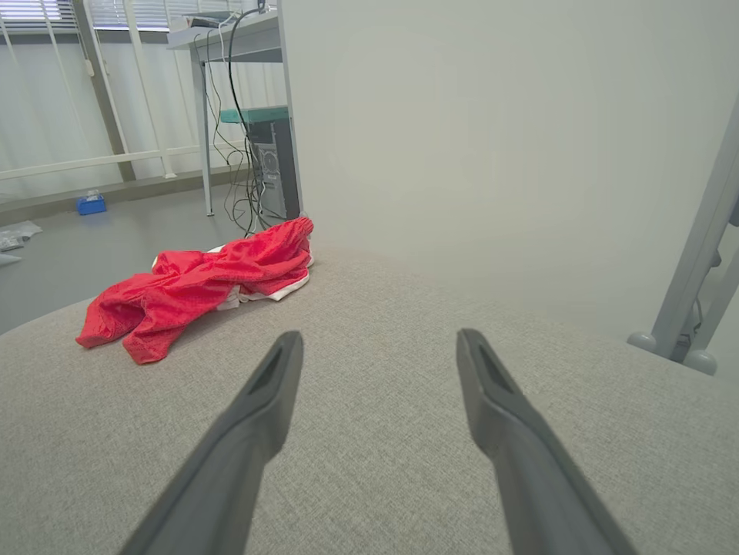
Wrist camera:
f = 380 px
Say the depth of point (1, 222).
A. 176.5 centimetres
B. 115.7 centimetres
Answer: A. 176.5 centimetres
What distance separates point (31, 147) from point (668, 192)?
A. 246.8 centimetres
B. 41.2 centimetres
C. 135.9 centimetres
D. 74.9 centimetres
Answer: A. 246.8 centimetres
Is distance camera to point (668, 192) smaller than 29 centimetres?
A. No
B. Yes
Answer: A. No
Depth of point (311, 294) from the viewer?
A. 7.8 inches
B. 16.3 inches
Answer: B. 16.3 inches
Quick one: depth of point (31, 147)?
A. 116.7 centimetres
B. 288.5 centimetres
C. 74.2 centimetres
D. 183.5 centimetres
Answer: D. 183.5 centimetres
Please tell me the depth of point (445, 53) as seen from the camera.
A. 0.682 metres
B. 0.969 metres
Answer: A. 0.682 metres
